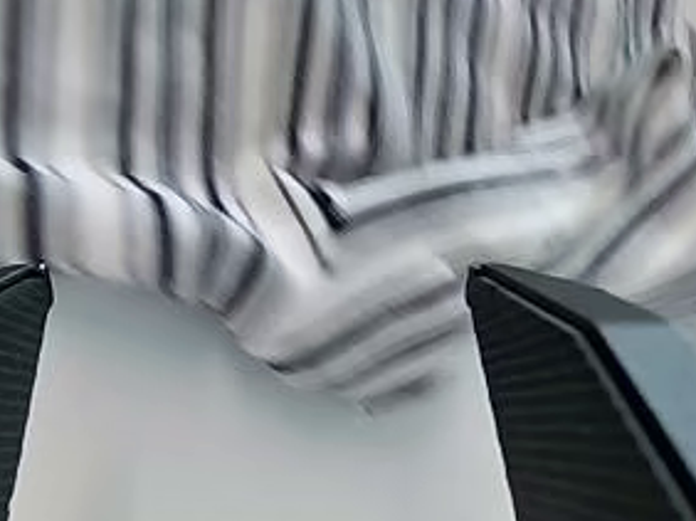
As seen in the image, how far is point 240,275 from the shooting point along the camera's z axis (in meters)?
0.142

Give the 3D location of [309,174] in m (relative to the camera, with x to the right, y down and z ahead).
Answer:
(-0.008, -0.018, 0.154)

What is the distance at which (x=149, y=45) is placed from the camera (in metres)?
0.139

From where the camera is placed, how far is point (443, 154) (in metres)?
0.171

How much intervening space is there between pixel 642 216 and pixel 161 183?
0.128m

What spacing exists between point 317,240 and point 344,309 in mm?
15

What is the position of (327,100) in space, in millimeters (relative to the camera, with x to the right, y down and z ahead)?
(-4, -33, 153)

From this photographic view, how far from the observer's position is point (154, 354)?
0.140m

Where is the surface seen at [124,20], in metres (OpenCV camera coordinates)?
(-0.042, -0.045, 0.136)

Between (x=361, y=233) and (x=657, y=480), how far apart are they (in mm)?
98

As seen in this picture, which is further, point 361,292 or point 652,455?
point 361,292

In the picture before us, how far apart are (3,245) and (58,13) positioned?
0.043 m

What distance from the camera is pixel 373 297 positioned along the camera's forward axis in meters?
0.153

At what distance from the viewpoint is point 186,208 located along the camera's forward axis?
0.454 ft

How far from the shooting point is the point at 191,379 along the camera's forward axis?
0.473 ft

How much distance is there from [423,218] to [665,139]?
81mm

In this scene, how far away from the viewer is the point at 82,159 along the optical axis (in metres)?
0.131

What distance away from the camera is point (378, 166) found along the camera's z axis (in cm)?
16.0
